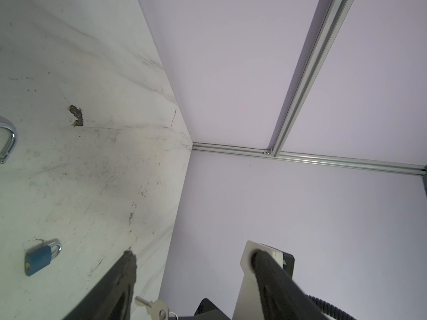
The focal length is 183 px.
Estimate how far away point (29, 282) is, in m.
0.23
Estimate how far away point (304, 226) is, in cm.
73.5
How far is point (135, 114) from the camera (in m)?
0.41
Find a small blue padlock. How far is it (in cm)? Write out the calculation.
Position in the image: (39, 260)
Endpoints: (35, 246), (47, 265)
Size in the image = sqrt((47 - 35)^2 + (265 - 246)^2) = 22 px
Physical size ≈ 2.9 cm
Depth = focal length * physical size / size in the image = 183 * 2.9 / 22 = 24.1 cm
